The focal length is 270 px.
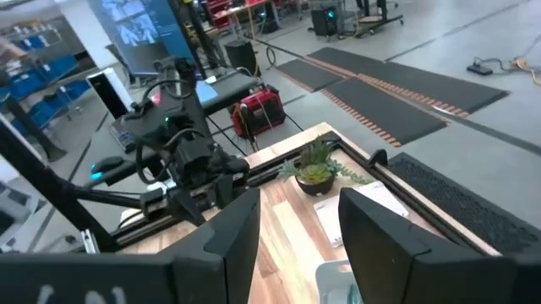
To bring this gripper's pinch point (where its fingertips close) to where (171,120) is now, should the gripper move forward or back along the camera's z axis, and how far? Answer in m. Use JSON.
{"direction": "forward", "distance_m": 0.341}

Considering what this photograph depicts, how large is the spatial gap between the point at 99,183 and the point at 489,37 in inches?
161.66

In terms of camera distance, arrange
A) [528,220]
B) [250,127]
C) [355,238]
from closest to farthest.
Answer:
[355,238]
[528,220]
[250,127]

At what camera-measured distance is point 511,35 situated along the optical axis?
3047mm

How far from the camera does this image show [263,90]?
2745mm

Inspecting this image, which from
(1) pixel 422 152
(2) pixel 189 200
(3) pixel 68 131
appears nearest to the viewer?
(2) pixel 189 200

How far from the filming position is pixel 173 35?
90.5 centimetres

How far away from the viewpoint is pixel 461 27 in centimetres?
366.0

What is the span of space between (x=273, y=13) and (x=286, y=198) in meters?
5.880

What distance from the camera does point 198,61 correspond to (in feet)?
3.065

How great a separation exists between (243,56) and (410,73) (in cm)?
222.7

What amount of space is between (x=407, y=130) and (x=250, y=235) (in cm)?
240.9

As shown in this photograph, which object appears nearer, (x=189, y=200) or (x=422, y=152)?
(x=189, y=200)

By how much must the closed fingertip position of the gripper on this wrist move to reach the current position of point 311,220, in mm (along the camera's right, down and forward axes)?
(80, 146, 556)

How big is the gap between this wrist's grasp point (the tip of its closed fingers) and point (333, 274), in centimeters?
43.5

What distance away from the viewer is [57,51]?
4756 mm

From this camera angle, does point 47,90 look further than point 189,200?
Yes

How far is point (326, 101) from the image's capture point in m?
3.030

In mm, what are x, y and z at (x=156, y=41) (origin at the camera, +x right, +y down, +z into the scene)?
(-437, -414, 1011)

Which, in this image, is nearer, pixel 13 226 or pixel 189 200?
pixel 189 200

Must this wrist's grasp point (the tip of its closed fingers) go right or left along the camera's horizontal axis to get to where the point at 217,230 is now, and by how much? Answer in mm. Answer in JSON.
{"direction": "left", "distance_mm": 25}

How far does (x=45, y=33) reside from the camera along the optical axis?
460.0 centimetres

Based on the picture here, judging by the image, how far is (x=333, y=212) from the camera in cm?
65.1

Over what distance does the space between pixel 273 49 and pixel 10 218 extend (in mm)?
4658

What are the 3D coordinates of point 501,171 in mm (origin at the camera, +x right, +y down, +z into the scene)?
(1385, 110, 1647)

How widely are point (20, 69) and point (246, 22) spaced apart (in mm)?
3982

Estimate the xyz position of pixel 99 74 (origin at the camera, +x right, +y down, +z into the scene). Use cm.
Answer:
(-106.2, -47.6, 164.6)
